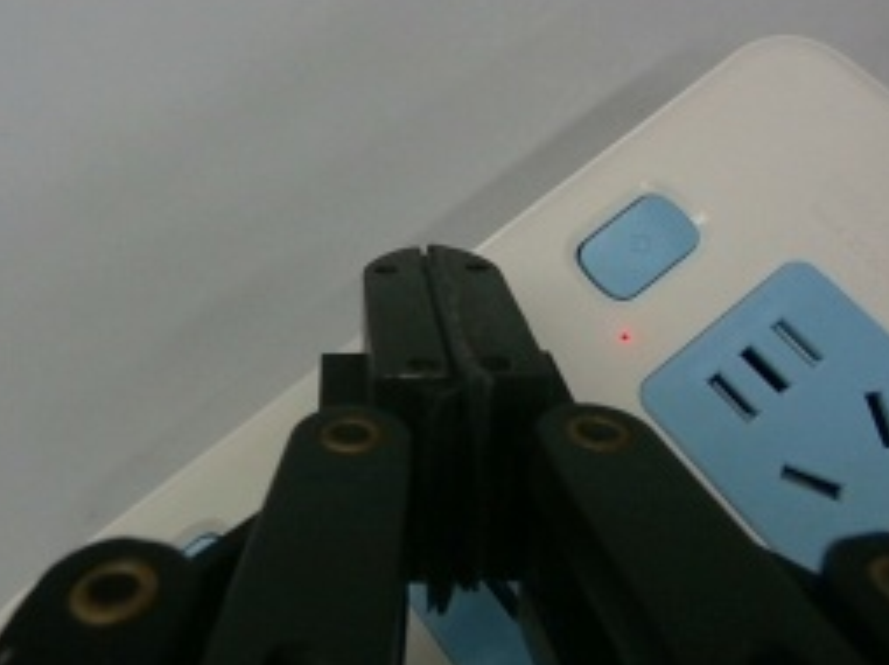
Input: If the small blue switch button @ (x=642, y=250) were knocked directly away from the white power strip @ (x=852, y=190), would it slide toward the left or right edge of the picture? Format: JSON
Output: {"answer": "left"}
Input: A tool is carried from the tiny red light @ (x=624, y=337) straight over to the white power strip @ (x=852, y=190). Does it head right or left in the picture? Format: JSON
Output: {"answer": "right"}
Input: With col = int(2 * x / width), which index would the small blue switch button @ (x=642, y=250) get, column 0 or column 1? Format: JSON
Output: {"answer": "column 1"}
Input: In photo terms, if a rope tied to the tiny red light @ (x=624, y=337) is pulled leftwards, does the tiny red light @ (x=624, y=337) move toward the centre or away from the centre? Format: JSON
Output: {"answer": "toward the centre"}
